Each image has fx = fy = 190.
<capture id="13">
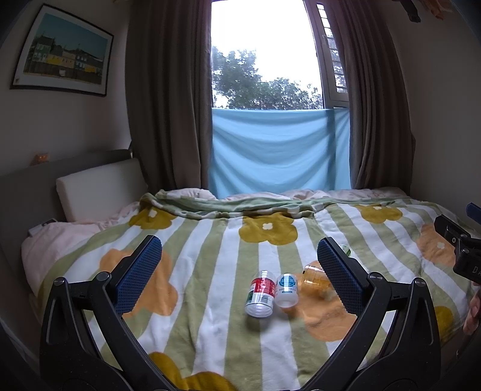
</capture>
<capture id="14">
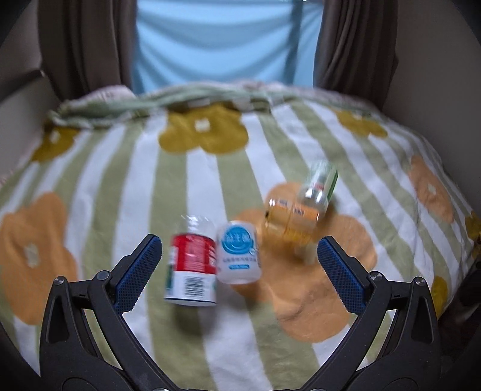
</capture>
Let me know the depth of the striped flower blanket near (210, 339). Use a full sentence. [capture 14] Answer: Looking through the camera, the striped flower blanket near (210, 339) is about 17.6 cm away.
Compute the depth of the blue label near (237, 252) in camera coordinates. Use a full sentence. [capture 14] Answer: The blue label near (237, 252) is at a depth of 21.6 cm.
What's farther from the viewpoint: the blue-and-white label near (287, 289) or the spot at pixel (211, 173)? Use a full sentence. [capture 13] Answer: Between the blue-and-white label near (287, 289) and the spot at pixel (211, 173), the greater distance from the camera belongs to the spot at pixel (211, 173).
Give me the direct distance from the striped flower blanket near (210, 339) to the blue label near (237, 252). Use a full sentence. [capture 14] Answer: The straight-line distance between the striped flower blanket near (210, 339) and the blue label near (237, 252) is 13.1 cm.
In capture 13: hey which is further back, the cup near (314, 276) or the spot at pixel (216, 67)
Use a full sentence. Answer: Of the pair the cup near (314, 276) and the spot at pixel (216, 67), the one farther out is the spot at pixel (216, 67).
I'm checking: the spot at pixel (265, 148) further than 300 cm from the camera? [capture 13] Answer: no
